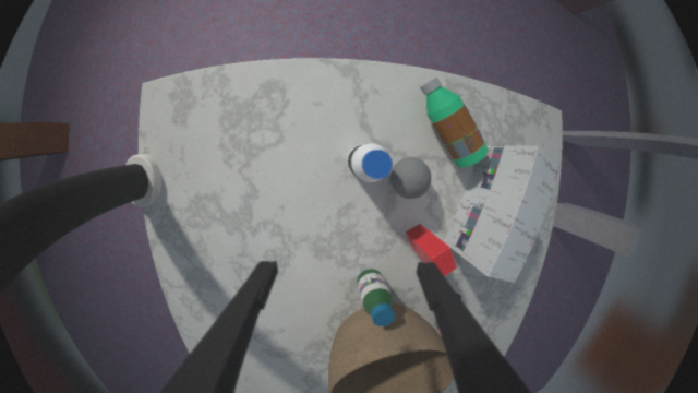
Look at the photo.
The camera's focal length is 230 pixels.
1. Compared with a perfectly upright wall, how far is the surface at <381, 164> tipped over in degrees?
90
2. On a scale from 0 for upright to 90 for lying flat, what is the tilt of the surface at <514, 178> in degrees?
0
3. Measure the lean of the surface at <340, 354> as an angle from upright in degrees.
4
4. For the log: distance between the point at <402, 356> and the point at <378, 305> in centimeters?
25
